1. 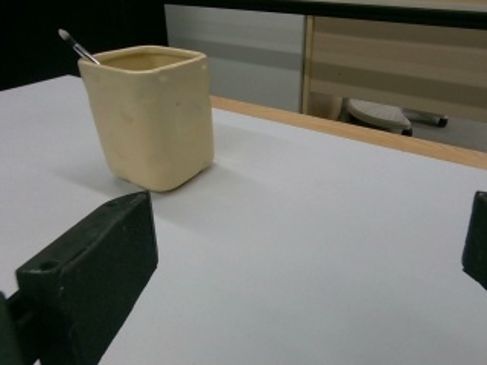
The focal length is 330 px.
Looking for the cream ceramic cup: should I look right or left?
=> left
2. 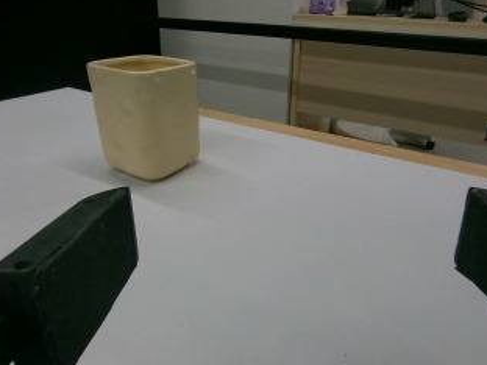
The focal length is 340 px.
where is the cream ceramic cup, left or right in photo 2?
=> left
